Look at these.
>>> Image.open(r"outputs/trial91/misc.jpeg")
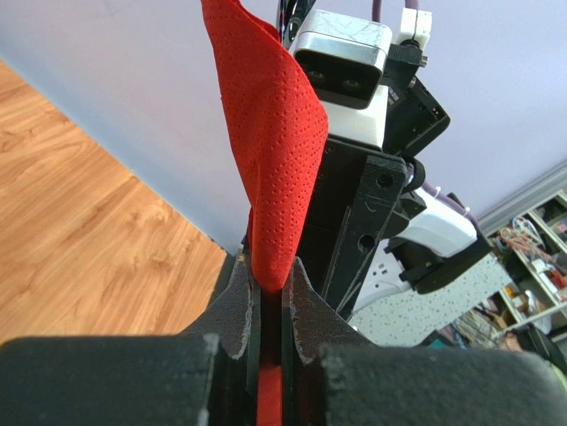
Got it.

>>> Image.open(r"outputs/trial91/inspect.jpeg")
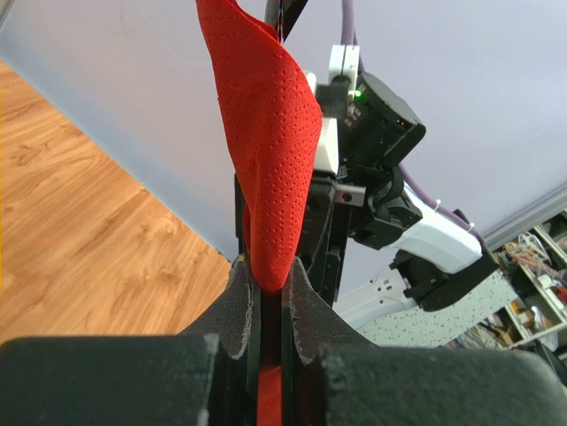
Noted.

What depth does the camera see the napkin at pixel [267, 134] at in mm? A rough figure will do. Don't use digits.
One hundred seven millimetres
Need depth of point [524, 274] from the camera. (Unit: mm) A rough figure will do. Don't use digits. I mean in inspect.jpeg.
Four thousand four hundred thirty-two millimetres
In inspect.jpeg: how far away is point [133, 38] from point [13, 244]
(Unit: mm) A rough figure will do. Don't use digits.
Four hundred forty-seven millimetres
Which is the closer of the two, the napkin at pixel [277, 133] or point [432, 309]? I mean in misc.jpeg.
The napkin at pixel [277, 133]
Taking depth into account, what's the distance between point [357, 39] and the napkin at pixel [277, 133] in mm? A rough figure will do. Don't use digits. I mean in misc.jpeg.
Ninety-six millimetres
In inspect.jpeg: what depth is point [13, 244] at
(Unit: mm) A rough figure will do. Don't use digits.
Five hundred twelve millimetres
